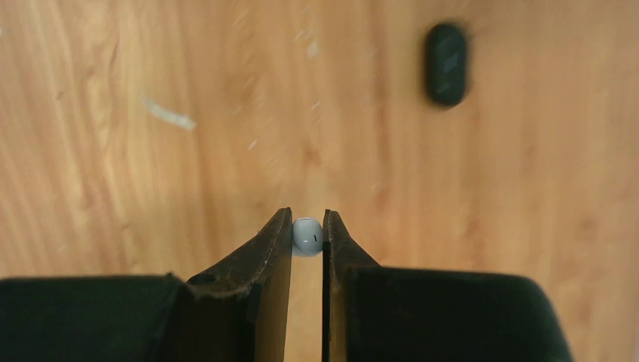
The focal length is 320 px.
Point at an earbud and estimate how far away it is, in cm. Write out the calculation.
Location: (307, 228)
Opposite edges: (307, 217), (307, 256)
Apparent size = 256 - 217 = 39 px
Physical size ≈ 1.7 cm
Depth = focal length · physical size / apparent size = 320 · 1.7 / 39 = 13.9 cm
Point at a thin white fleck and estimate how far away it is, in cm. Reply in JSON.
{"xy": [172, 117], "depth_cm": 20.2}
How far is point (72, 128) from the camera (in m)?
0.183
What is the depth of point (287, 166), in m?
0.236
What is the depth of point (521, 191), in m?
0.337
